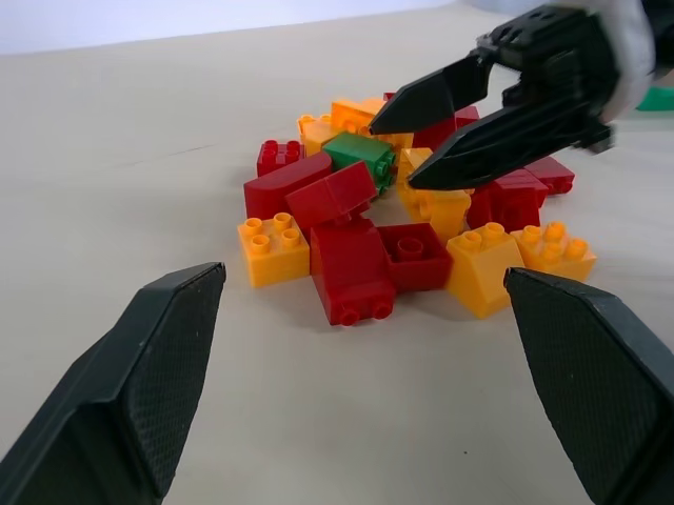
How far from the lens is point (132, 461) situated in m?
0.061

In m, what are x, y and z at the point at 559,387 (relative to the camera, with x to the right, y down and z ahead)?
(0.042, 0.025, 0.078)

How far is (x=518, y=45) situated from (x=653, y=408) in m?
0.166

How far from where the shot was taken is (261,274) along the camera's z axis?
20.1cm

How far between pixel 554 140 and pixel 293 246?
0.127m

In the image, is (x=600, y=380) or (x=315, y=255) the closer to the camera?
(x=600, y=380)

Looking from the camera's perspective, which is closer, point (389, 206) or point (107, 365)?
point (107, 365)

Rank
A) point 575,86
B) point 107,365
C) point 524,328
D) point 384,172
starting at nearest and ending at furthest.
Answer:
point 107,365
point 524,328
point 575,86
point 384,172

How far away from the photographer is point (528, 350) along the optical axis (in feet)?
0.299

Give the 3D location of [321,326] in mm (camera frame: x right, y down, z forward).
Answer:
(-7, 33, 192)

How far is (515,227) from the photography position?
0.742 ft

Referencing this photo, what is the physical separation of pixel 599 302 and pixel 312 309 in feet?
0.459

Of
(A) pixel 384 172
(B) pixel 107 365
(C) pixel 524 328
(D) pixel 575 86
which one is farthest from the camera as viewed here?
(A) pixel 384 172

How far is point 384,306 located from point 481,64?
0.480 feet

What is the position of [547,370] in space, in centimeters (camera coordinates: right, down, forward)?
(4.2, 2.3, 8.2)

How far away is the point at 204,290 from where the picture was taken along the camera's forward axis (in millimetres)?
88

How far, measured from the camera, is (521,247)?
19.7 centimetres

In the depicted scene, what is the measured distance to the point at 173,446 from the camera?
7.1 cm

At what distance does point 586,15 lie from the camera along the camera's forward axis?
0.523ft

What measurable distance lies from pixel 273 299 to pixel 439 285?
0.267 feet

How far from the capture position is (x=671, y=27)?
161mm

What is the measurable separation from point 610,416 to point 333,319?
0.412 feet

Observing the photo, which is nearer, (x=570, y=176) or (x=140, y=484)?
(x=140, y=484)
